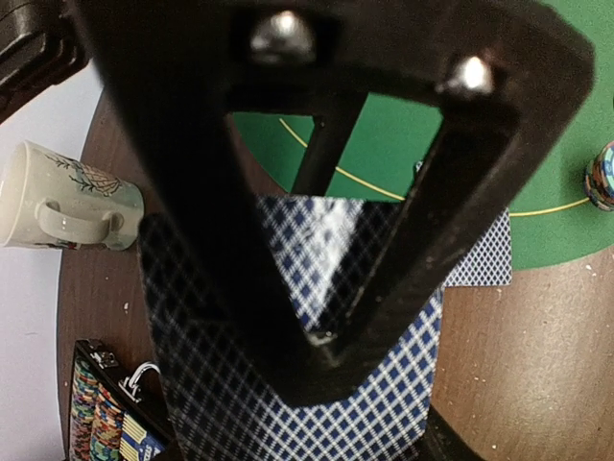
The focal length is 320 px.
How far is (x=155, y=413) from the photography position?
24.6 cm

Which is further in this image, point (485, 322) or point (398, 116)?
point (398, 116)

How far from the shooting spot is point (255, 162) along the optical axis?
260 mm

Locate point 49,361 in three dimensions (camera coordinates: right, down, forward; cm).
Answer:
(-40.1, 18.3, 34.6)

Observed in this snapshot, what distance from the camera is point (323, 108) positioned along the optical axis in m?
0.106

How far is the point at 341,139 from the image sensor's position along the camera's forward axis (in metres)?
0.113

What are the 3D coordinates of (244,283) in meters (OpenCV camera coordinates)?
(-0.009, 0.006, 0.041)

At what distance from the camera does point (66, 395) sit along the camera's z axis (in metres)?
0.337

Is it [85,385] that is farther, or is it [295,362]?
[85,385]

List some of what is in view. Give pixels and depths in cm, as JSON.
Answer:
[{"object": "beige mug", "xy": [67, 197], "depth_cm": 20.7}]

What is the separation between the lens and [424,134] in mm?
215

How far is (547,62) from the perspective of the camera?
1.18 inches

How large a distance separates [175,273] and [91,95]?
487 millimetres

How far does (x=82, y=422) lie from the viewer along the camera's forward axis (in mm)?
261

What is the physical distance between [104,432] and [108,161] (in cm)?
31.4

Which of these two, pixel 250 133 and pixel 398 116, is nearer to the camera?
pixel 398 116

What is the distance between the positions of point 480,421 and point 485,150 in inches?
8.65

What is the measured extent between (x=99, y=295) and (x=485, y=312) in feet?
1.274
